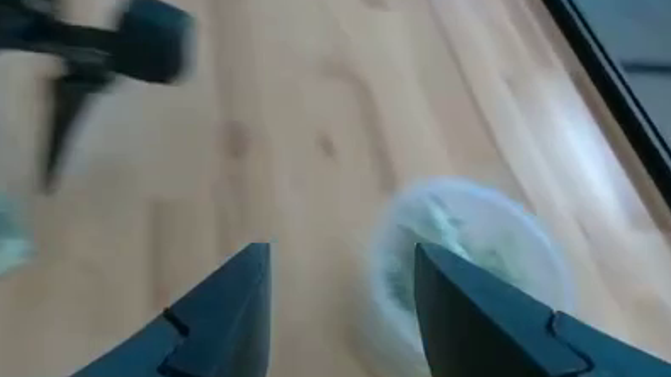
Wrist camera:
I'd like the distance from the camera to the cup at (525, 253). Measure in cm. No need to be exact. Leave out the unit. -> 30
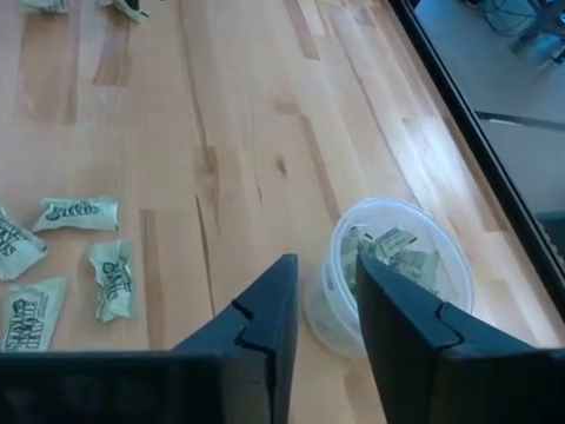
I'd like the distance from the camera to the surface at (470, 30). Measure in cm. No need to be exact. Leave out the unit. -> 288
